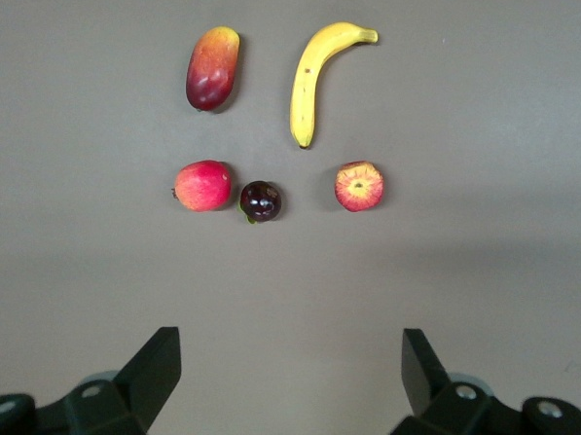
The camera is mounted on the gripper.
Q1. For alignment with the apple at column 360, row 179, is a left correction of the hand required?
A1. No

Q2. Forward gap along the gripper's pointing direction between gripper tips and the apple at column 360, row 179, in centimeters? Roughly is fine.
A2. 35 centimeters

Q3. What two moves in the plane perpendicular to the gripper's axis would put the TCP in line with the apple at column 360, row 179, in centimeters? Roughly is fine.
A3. Right: 7 centimeters, up: 7 centimeters

